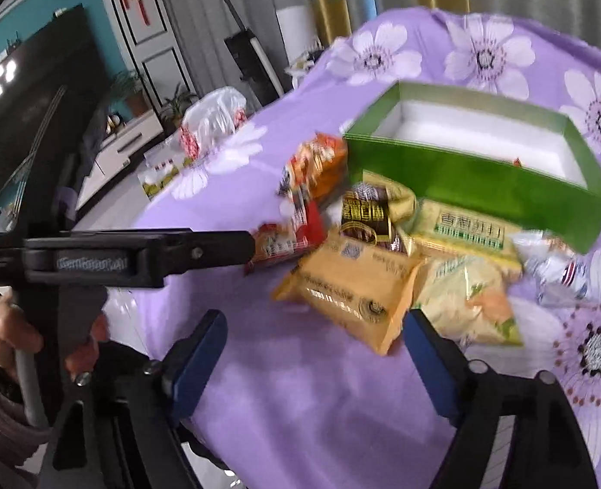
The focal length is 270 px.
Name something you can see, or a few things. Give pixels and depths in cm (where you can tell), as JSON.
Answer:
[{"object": "orange-yellow packet", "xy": [352, 289], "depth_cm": 16.7}, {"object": "pale packet", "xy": [469, 302], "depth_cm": 13.0}, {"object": "dark gold packet", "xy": [365, 215], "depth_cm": 19.8}, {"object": "green cracker packet", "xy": [469, 228], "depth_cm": 18.8}, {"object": "white packet", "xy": [556, 271]}]

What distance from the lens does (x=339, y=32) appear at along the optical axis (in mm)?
925

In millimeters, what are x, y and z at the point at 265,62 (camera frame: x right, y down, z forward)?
(-202, -953, 1155)

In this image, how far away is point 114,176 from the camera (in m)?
1.60

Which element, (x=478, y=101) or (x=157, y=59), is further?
(x=157, y=59)

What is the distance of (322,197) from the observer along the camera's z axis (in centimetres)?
25.9

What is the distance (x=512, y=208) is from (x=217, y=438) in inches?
11.53

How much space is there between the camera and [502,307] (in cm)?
11.7

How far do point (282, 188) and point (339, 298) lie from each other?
0.16 m

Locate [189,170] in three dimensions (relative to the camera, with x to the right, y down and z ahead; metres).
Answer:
(-0.189, -0.124, 0.411)

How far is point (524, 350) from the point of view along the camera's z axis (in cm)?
12.4

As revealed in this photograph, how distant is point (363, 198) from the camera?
200mm

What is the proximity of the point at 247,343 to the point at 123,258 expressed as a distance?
0.12 meters

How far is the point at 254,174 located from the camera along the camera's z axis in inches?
13.60

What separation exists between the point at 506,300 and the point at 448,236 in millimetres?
82

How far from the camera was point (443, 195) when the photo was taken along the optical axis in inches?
8.38

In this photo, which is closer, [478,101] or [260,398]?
[260,398]

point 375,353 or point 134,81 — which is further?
point 134,81
